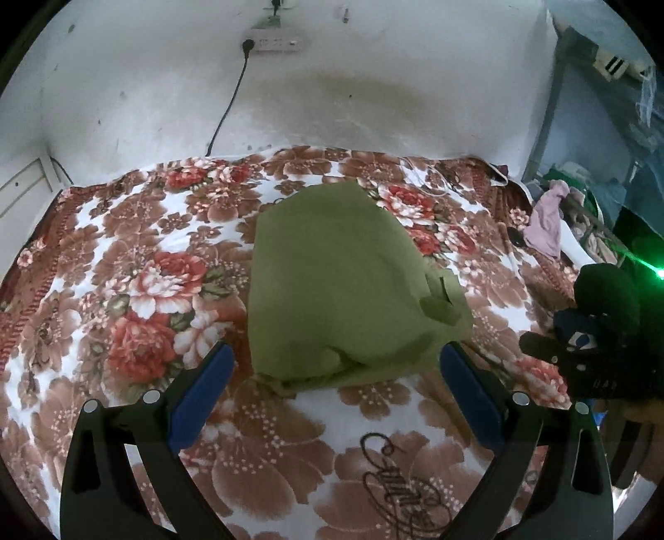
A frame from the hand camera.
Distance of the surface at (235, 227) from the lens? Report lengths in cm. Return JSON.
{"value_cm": 53.5}
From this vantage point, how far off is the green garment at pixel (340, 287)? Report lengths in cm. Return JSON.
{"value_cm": 30.8}
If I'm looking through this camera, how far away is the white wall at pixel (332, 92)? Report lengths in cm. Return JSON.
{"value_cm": 64.4}
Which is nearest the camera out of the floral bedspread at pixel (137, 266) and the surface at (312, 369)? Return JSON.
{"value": "surface at (312, 369)"}
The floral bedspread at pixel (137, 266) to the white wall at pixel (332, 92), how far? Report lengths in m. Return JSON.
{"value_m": 0.713}
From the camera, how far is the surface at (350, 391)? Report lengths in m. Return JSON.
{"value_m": 0.300}
